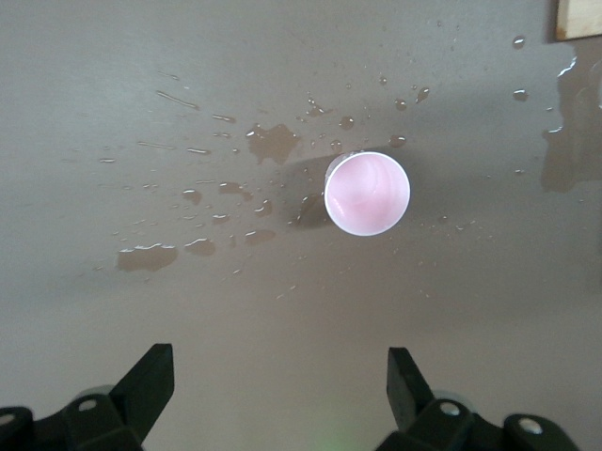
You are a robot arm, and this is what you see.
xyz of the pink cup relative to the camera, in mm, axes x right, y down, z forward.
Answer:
(69, -41, 400)
